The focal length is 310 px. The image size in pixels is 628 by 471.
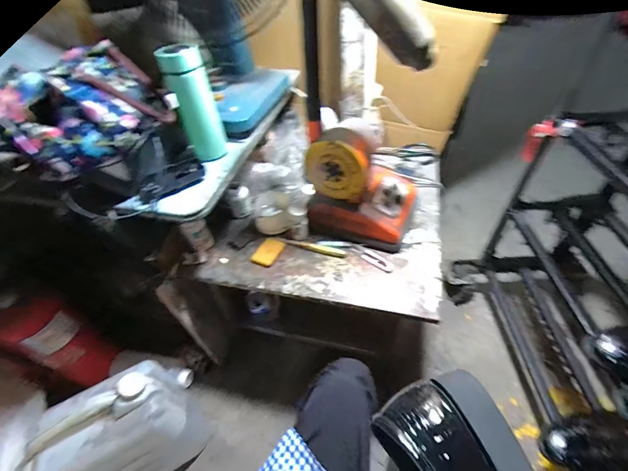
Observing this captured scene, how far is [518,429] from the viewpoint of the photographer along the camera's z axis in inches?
30.22

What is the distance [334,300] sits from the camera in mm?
610

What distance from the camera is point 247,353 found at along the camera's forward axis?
973mm

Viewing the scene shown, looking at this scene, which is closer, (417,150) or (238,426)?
(238,426)

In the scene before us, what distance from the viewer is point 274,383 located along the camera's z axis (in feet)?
3.205

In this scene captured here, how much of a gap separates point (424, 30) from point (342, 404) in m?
0.547

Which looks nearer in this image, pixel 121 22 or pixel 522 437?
pixel 121 22

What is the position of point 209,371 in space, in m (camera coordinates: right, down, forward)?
(-0.311, 0.406, 0.921)

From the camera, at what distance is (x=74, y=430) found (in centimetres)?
56.4

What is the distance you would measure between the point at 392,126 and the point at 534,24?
0.682 m

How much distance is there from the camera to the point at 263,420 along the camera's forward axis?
0.822 metres

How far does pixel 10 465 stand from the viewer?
67.0 centimetres

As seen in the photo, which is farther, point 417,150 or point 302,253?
point 417,150

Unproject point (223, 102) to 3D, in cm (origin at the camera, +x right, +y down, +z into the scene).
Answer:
(-19.6, -28.9, 67.0)

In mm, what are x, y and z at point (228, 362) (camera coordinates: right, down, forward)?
(-263, 392, 954)

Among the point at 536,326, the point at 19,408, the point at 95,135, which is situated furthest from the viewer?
the point at 536,326

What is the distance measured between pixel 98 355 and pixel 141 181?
0.566m

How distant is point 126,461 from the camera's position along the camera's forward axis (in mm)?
601

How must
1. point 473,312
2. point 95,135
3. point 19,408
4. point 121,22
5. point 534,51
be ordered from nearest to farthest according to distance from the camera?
point 95,135 → point 121,22 → point 19,408 → point 473,312 → point 534,51

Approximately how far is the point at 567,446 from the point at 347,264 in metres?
0.550

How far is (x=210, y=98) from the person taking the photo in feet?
1.886

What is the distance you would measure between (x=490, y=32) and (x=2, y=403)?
1491 millimetres

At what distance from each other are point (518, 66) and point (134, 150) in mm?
1349
